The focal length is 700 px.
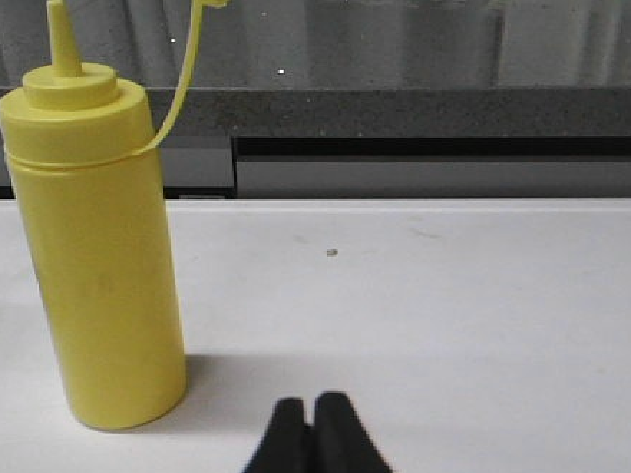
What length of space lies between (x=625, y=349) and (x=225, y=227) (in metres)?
0.297

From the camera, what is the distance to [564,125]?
55.0cm

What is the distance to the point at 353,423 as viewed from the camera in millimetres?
99

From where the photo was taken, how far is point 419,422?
0.357 meters

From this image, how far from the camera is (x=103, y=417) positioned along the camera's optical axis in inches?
13.67

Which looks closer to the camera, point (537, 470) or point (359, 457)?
point (359, 457)

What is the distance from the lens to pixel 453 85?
1.800ft

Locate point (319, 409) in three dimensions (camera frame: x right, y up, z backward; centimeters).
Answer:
(0.1, -2.7, -10.9)

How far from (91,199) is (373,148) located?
1.119ft

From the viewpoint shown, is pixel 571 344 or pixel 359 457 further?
pixel 571 344

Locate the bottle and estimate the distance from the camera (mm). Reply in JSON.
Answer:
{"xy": [99, 247], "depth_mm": 301}

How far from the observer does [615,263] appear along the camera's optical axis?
1.621 feet

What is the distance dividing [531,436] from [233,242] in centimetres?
26.5

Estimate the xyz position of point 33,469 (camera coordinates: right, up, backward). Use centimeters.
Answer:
(-13.3, -11.0, -33.1)

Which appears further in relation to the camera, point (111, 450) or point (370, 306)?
point (370, 306)

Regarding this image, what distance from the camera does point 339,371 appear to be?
1.292 ft

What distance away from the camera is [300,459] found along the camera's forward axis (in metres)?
0.090

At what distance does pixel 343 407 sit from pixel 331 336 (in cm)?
31.9
